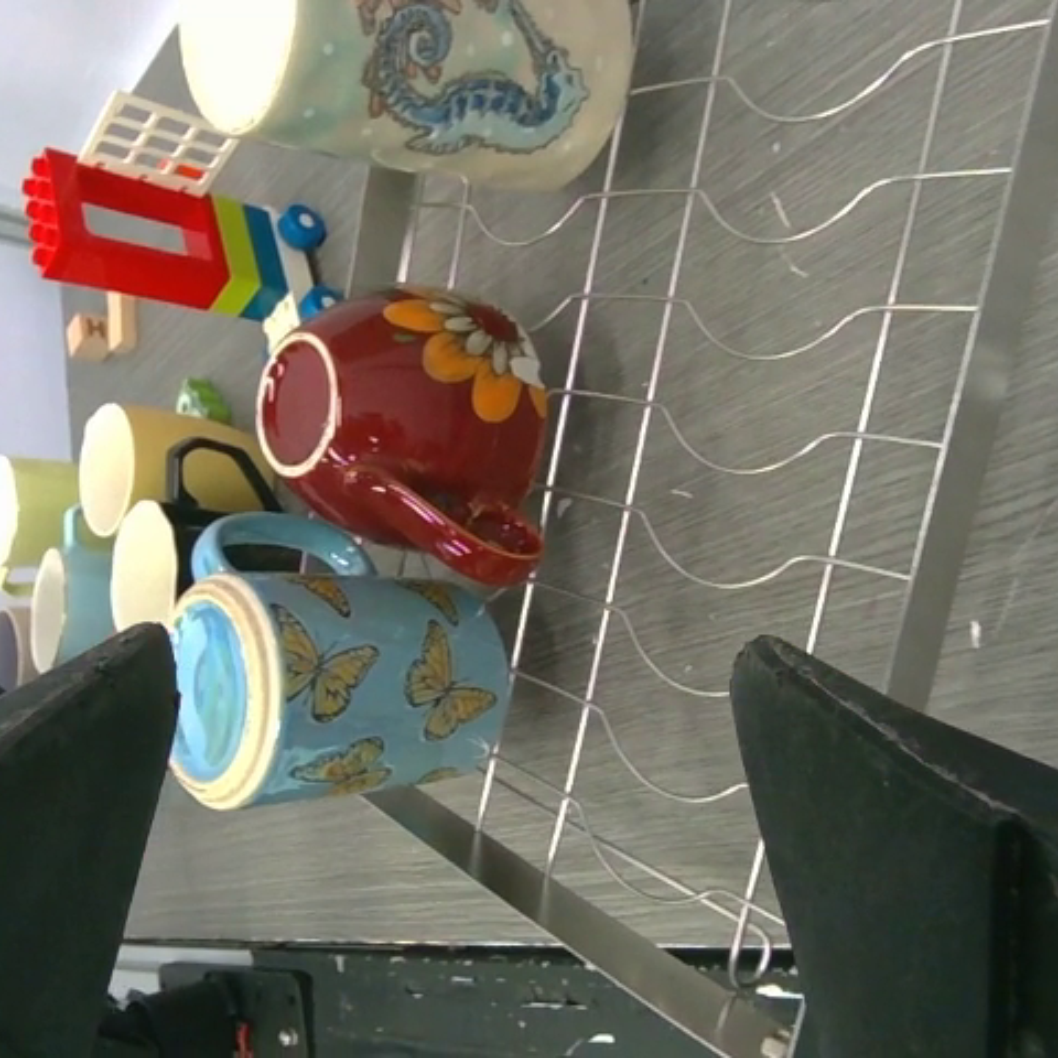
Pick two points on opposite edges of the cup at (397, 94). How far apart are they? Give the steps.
Actual span ≈ 15.5 cm
Endpoints: (192, 94), (627, 94)
Apparent span = 627 - 192 = 435 px
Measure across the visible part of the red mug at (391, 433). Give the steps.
Actual span ≈ 11.3 cm
Endpoints: (256, 427), (542, 440)
Apparent span = sqrt((542 - 256)^2 + (440 - 427)^2) = 286 px
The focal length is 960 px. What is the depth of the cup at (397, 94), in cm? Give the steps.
Depth = focal length * actual span / apparent span = 960 * 15.5 / 435 = 34.2 cm
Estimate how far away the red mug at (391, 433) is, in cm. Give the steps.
Depth = focal length * actual span / apparent span = 960 * 11.3 / 286 = 37.9 cm
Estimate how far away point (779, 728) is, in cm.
12.9
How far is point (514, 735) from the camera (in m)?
0.455
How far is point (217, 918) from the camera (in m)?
0.660
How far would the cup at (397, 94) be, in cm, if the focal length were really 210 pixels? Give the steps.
Depth = focal length * actual span / apparent span = 210 * 15.5 / 435 = 7.5 cm
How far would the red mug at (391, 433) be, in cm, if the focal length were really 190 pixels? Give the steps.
Depth = focal length * actual span / apparent span = 190 * 11.3 / 286 = 7.5 cm
